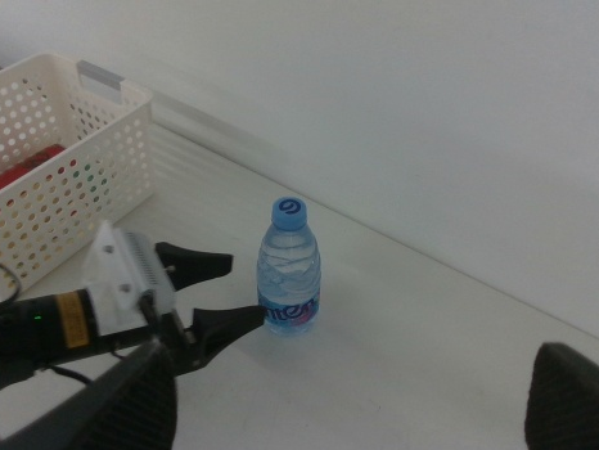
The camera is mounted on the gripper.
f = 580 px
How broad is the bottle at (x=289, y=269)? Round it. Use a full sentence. The bottle at (x=289, y=269) has a width of 0.06m.
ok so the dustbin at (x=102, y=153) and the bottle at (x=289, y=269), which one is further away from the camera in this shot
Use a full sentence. Between the dustbin at (x=102, y=153) and the bottle at (x=289, y=269), the object deeper in the scene is the dustbin.
